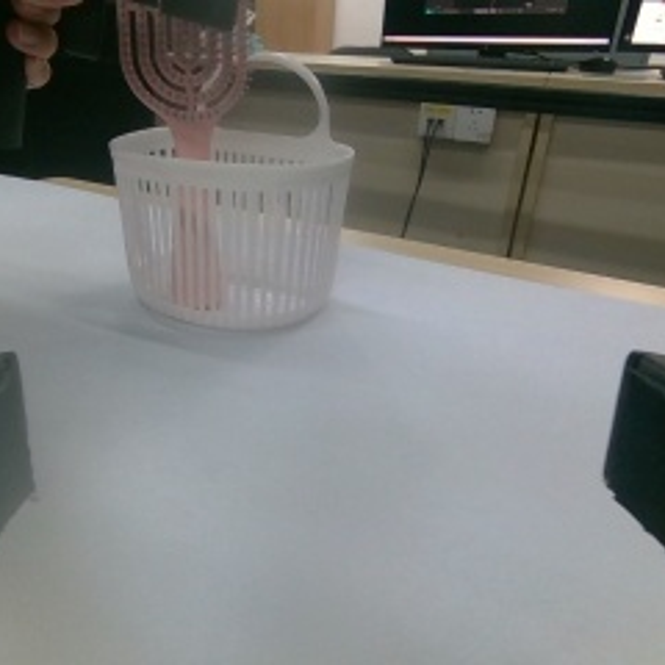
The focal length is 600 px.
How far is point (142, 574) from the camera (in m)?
0.19
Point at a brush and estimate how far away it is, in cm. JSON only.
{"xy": [187, 84], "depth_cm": 33.7}
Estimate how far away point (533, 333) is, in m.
0.34
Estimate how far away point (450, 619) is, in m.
0.18
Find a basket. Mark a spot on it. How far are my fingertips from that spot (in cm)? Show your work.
Where the fingertips would meet: at (309, 377), depth ≈ 11.2 cm
Basket: at (239, 228), depth ≈ 30.6 cm
Ahead = object depth - fingertip depth = 30.6 - 11.2 = 19.4 cm
Right of the fingertips ≈ -2.0 cm
Down from the fingertips ≈ -6.2 cm
Distance = √(ahead² + right² + down²) = √(19.4² + (-2.0)² + (-6.2)²) = 20.5 cm
